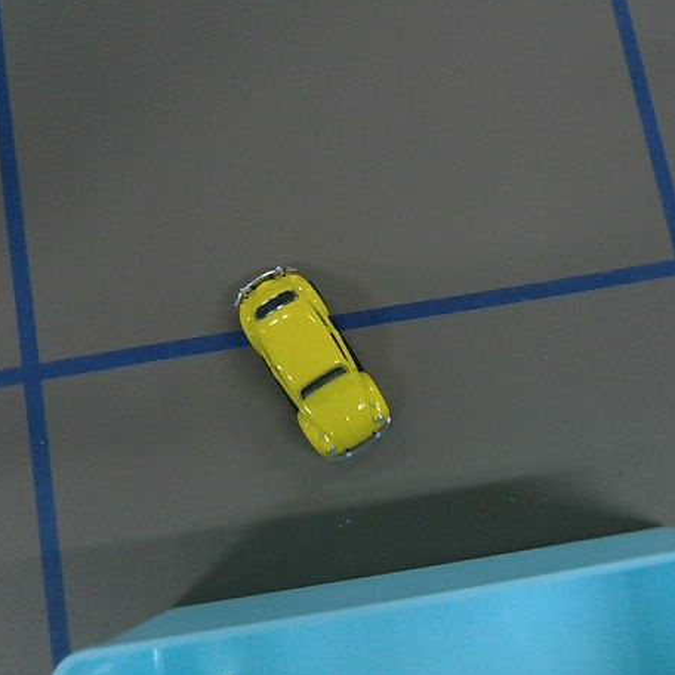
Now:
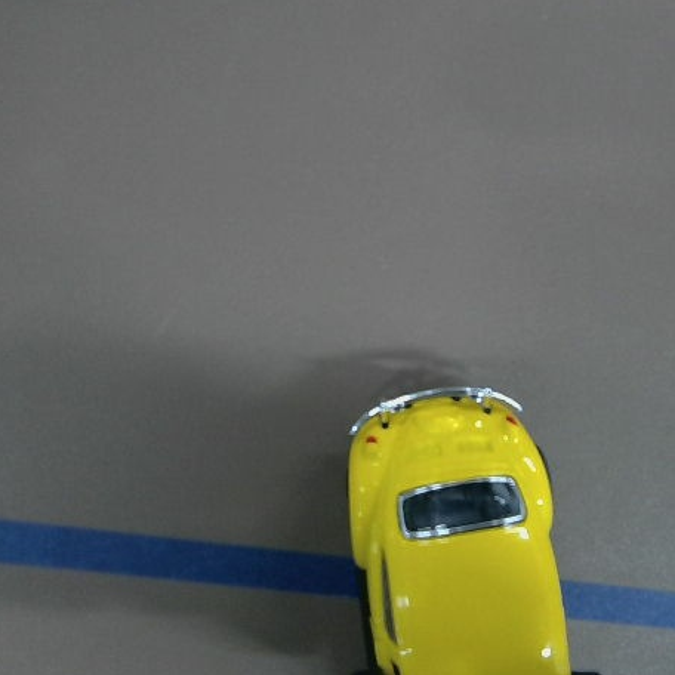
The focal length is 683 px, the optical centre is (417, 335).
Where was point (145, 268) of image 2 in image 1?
[180, 232]
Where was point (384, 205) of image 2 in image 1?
[266, 177]
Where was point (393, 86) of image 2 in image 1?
[255, 129]
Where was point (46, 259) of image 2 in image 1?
[142, 241]
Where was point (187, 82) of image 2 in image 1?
[174, 157]
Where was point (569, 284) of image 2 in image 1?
[355, 182]
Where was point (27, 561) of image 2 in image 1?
[169, 358]
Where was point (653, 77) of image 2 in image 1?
[365, 85]
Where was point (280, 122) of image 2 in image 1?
[215, 159]
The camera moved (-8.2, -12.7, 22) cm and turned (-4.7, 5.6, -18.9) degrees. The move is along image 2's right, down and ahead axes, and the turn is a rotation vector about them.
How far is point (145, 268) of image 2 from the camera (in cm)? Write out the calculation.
Match in image 1: (180, 232)
Lens distortion: small
With the camera's turn undone = (180, 232) rotated by (4.7, -5.6, 18.9) degrees = (157, 82)
Shift in y = 82 - 268 = -186 px
Pixels from centre = 82 - 335 = -253 px
Depth = (focal length * move down - pixels from centre * move ahead) / shift = (683 * (-12.7) - (-253) * 22) / (-186) = (-8674.1 - (-5566)) / (-186) = -3108.1 / (-186) = 16.7 cm
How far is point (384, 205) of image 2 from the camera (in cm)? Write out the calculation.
Match in image 1: (266, 177)
Lens distortion: small
With the camera's turn undone = (266, 177) rotated by (4.7, -5.6, 18.9) degrees = (263, 59)
Shift in y = 59 - 205 = -146 px
Pixels from centre = 59 - 335 = -276 px
Depth = (focal length * move down - pixels from centre * move ahead) / shift = (683 * (-12.7) - (-276) * 22) / (-146) = (-8674.1 - (-6072)) / (-146) = -2602.1 / (-146) = 17.8 cm
